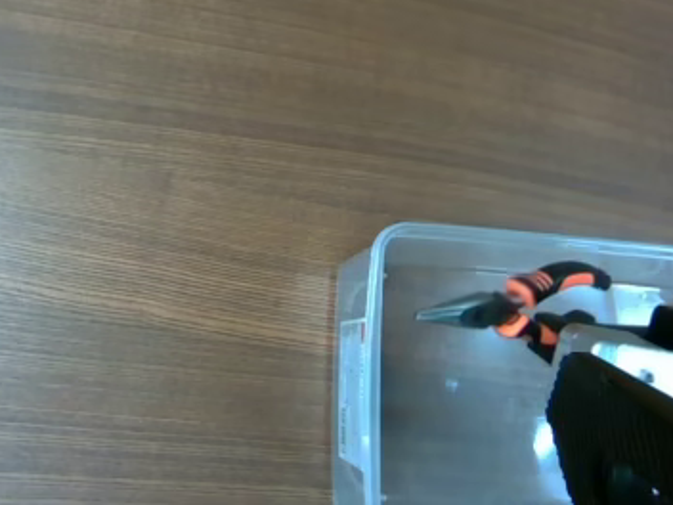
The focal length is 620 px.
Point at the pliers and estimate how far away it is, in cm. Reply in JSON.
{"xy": [501, 320], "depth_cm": 38.4}
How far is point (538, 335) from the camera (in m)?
0.373
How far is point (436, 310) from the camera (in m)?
0.420
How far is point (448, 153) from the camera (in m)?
0.475
